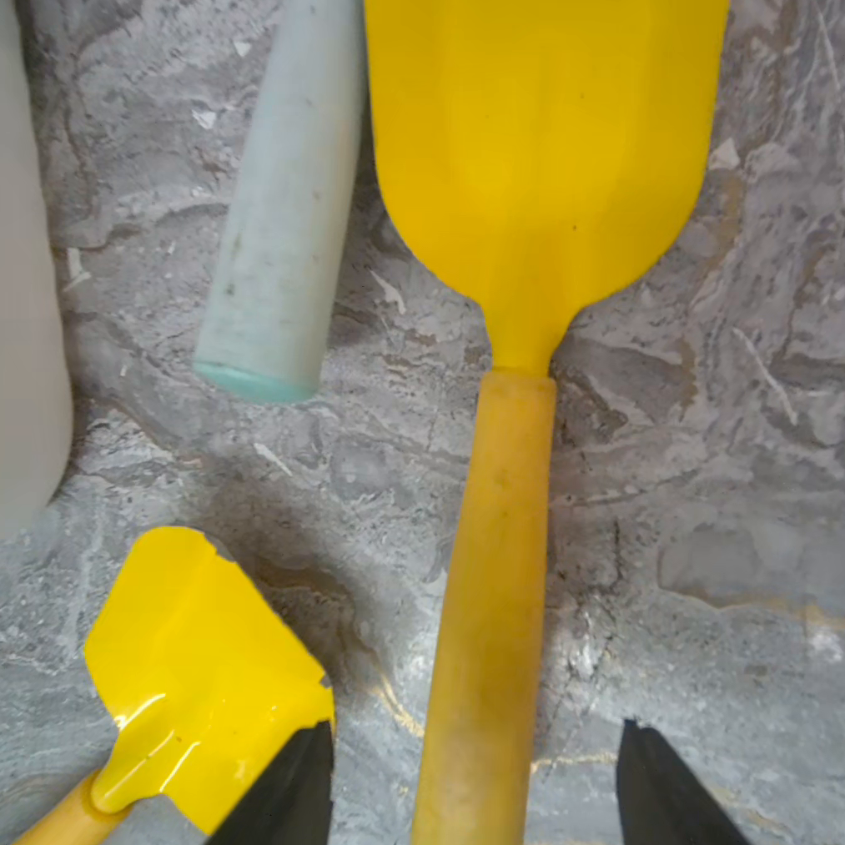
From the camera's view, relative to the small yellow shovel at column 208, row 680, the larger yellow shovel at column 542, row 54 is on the right.
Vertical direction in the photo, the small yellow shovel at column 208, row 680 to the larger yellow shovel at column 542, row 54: up.
